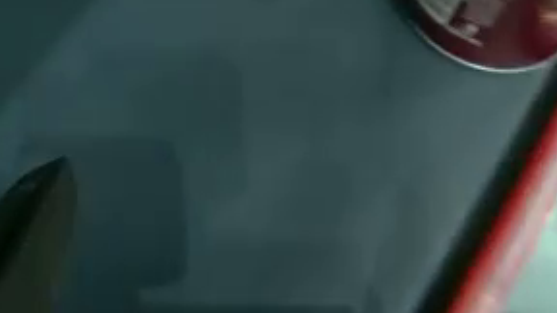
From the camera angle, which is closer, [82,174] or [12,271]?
[12,271]

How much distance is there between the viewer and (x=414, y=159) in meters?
0.193

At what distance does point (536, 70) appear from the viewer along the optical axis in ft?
0.678

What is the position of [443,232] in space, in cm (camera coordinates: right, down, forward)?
(4.9, 2.3, 18.5)

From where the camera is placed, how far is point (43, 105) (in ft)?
0.644

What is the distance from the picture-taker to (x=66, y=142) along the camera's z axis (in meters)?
0.192

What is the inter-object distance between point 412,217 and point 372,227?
0.013m

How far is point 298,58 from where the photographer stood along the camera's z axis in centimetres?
20.6

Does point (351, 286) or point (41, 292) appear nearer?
point (41, 292)

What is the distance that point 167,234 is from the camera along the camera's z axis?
7.19 inches

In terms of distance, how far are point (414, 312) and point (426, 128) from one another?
0.188 feet

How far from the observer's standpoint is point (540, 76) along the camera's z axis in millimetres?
206

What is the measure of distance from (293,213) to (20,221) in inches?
3.74

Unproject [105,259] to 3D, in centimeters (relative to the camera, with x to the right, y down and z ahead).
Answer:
(-5.0, 3.0, 17.9)

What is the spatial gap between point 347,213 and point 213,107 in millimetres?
53

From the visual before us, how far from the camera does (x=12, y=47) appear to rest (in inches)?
7.99

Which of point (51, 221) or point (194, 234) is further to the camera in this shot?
point (194, 234)

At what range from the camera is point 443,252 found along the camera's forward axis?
183 mm

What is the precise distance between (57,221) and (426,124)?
12.1cm

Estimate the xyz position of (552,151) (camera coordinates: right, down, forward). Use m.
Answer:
(0.085, -0.001, 0.196)

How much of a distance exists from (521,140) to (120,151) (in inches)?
4.90
